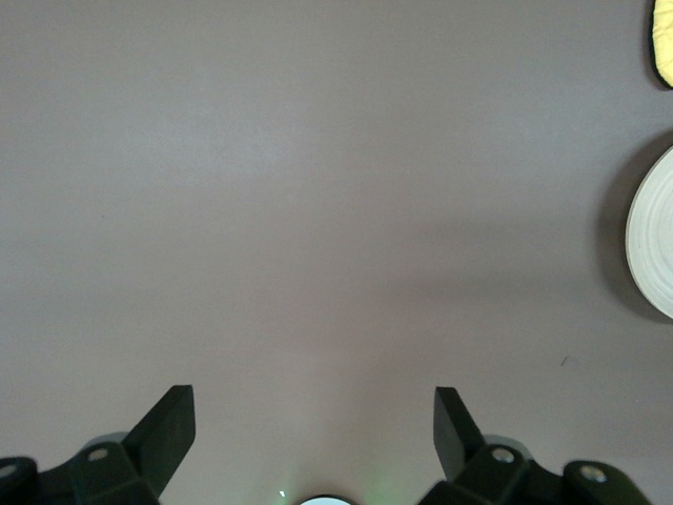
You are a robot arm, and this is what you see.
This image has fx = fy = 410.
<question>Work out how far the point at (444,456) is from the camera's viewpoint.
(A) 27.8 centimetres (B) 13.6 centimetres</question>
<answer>B</answer>
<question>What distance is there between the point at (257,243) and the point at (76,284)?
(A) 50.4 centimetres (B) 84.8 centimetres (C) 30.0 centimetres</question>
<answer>C</answer>
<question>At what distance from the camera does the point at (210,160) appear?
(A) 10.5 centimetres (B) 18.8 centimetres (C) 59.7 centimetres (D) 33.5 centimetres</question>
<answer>C</answer>
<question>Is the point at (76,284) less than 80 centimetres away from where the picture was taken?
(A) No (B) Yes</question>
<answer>B</answer>
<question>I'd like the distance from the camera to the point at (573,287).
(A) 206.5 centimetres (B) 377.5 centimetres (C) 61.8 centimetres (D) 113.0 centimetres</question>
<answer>C</answer>
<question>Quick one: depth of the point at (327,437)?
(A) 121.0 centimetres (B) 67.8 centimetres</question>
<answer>B</answer>
